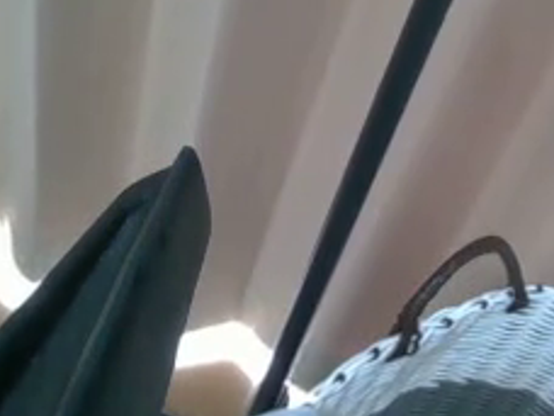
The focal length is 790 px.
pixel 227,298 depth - 101.3 centimetres.
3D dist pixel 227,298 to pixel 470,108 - 43.4 centimetres.
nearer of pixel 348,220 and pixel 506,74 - Pixel 348,220.
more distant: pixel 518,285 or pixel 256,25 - Pixel 256,25.
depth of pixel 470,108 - 70.7 centimetres.
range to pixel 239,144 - 84.0 centimetres.
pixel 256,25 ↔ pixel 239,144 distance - 14.2 centimetres.
